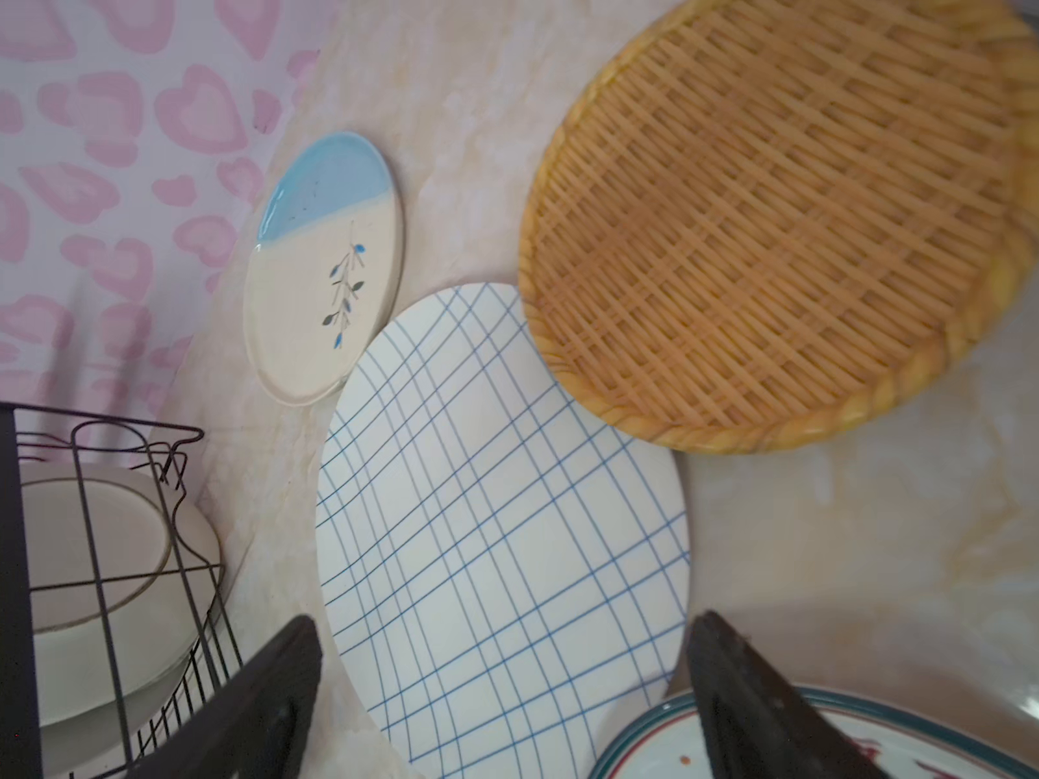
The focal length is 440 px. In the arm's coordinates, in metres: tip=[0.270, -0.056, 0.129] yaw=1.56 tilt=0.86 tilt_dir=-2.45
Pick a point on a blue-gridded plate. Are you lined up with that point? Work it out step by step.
Blue-gridded plate: at (500, 539)
Spot straight below the gripper: (656, 553)
Gap right in the image ≈ -0.082 m
Gap up in the image ≈ -0.002 m
Image right, in the arm's axes = (cos(yaw), sin(yaw)) = (cos(1.56), sin(1.56)) = (0.011, 1.000)
Image up, in the arm's axes = (-sin(yaw), cos(yaw)) = (-1.000, 0.011)
Move = gap right × image right + gap up × image up = -0.082 × (0.011, 1.000) + (-0.002) × (-1.000, 0.011) = (0.001, -0.082) m
Goal = tip + move = (0.270, -0.056) + (0.001, -0.082) = (0.271, -0.138) m
Distance to move = √(0.001² + (-0.082)²) = 0.082 m
Lined up (within 0.02 m)? 0.082 ≥ 0.02, so no
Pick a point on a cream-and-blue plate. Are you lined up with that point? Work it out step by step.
Cream-and-blue plate: at (325, 270)
Spot straight below the gripper: (656, 553)
Gap right in the image ≈ -0.248 m
Gap up in the image ≈ 0.179 m
Image right, in the arm's axes = (cos(yaw), sin(yaw)) = (cos(1.56), sin(1.56)) = (0.011, 1.000)
Image up, in the arm's axes = (-sin(yaw), cos(yaw)) = (-1.000, 0.011)
Move = gap right × image right + gap up × image up = -0.248 × (0.011, 1.000) + 0.179 × (-1.000, 0.011) = (-0.182, -0.246) m
Goal = tip + move = (0.270, -0.056) + (-0.182, -0.246) = (0.088, -0.302) m
Distance to move = √((-0.182)² + (-0.246)²) = 0.306 m
Lined up (within 0.02 m)? 0.306 ≥ 0.02, so no
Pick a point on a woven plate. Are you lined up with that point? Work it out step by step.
Woven plate: at (784, 222)
Spot straight below the gripper: (656, 553)
Gap right in the image ≈ 0.057 m
Gap up in the image ≈ 0.120 m
Image right, in the arm's axes = (cos(yaw), sin(yaw)) = (cos(1.56), sin(1.56)) = (0.011, 1.000)
Image up, in the arm's axes = (-sin(yaw), cos(yaw)) = (-1.000, 0.011)
Move = gap right × image right + gap up × image up = 0.057 × (0.011, 1.000) + 0.120 × (-1.000, 0.011) = (-0.119, 0.058) m
Goal = tip + move = (0.270, -0.056) + (-0.119, 0.058) = (0.151, 0.002) m
Distance to move = √((-0.119)² + 0.058²) = 0.132 m
Lined up (within 0.02 m)? 0.132 ≥ 0.02, so no
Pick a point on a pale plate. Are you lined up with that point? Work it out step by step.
Pale plate: at (49, 552)
Spot straight below the gripper: (656, 553)
Gap right in the image ≈ -0.416 m
Gap up in the image ≈ -0.025 m
Image right, in the arm's axes = (cos(yaw), sin(yaw)) = (cos(1.56), sin(1.56)) = (0.011, 1.000)
Image up, in the arm's axes = (-sin(yaw), cos(yaw)) = (-1.000, 0.011)
Move = gap right × image right + gap up × image up = -0.416 × (0.011, 1.000) + (-0.025) × (-1.000, 0.011) = (0.020, -0.416) m
Goal = tip + move = (0.270, -0.056) + (0.020, -0.416) = (0.290, -0.472) m
Distance to move = √(0.020² + (-0.416)²) = 0.416 m
Lined up (within 0.02 m)? 0.416 ≥ 0.02, so no
